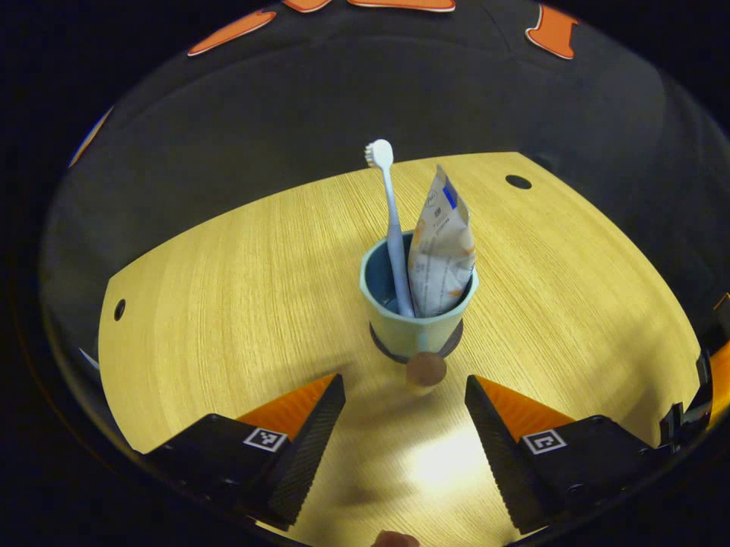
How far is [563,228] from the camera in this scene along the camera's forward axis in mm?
299

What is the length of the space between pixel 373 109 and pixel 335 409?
45.9 centimetres

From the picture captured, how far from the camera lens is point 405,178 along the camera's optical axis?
41.0cm

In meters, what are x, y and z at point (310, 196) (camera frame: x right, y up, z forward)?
(-0.102, 0.157, 0.414)

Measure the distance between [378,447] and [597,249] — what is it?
0.444 metres

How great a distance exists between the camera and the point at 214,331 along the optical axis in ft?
0.868

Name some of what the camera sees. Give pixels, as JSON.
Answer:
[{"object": "cup", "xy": [418, 323]}]

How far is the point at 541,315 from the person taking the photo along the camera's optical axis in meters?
0.218

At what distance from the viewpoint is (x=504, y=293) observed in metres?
0.245

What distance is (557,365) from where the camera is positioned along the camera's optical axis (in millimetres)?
178

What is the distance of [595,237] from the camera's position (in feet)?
0.909

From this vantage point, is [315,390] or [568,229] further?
[568,229]

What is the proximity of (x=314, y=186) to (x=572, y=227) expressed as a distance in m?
0.479

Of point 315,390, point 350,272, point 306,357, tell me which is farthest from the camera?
point 350,272

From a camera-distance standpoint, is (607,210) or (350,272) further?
(607,210)

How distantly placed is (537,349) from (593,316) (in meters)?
0.108

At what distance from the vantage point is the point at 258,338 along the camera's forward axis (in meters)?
0.253

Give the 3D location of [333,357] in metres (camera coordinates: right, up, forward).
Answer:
(-0.034, -0.094, 0.229)
